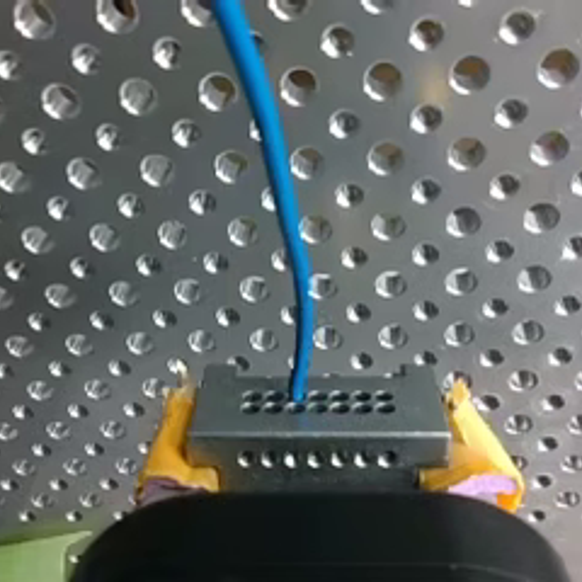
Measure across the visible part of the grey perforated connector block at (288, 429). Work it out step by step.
True size ≈ 4.0 cm
Edge pixels: (190, 429), (447, 429)
Size in pixels = 447 - 190 = 257 px
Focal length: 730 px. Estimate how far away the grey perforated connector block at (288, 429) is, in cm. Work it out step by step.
Distance = focal length · true size / size in pixels = 730 · 4.0 / 257 = 11.4 cm
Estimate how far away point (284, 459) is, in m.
0.115
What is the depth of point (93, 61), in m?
0.177
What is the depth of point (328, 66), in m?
0.173
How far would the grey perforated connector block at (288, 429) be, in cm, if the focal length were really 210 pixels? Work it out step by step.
Distance = focal length · true size / size in pixels = 210 · 4.0 / 257 = 3.3 cm
